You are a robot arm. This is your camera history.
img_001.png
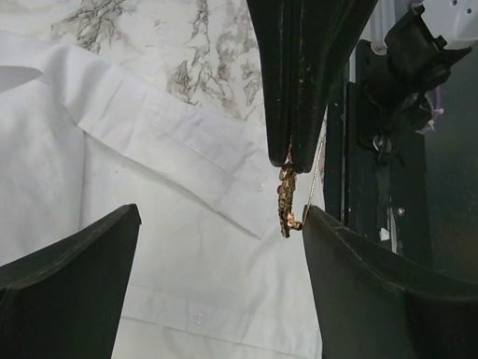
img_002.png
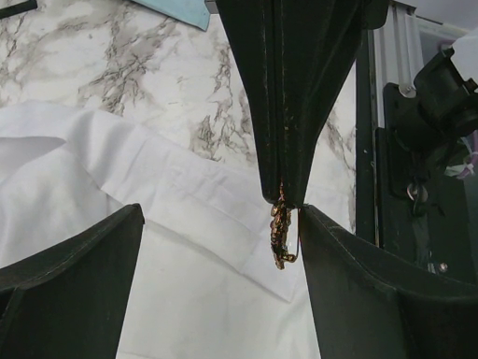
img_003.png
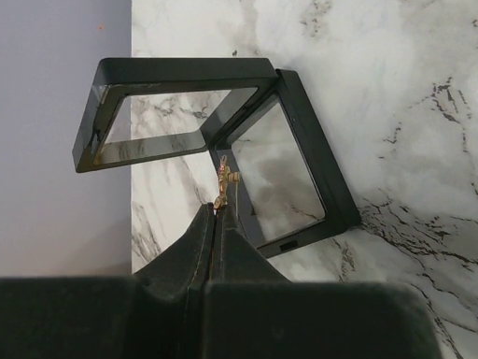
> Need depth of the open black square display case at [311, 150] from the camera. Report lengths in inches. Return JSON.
{"value_in": 5.5}
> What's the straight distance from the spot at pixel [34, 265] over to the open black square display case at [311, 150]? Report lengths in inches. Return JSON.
{"value_in": 13.0}
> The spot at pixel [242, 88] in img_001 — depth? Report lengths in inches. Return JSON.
{"value_in": 19.1}
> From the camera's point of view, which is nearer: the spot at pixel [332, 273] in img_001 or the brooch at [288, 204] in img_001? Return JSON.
{"value": "spot at pixel [332, 273] in img_001"}
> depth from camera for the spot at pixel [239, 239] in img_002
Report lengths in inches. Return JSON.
{"value_in": 15.7}
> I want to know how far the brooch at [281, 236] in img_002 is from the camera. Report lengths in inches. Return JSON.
{"value_in": 5.6}
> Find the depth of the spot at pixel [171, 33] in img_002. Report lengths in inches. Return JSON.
{"value_in": 20.7}
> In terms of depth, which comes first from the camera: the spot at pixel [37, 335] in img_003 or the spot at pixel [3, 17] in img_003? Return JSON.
{"value": "spot at pixel [37, 335] in img_003"}
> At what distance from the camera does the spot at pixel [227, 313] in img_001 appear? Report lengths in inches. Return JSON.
{"value_in": 14.6}
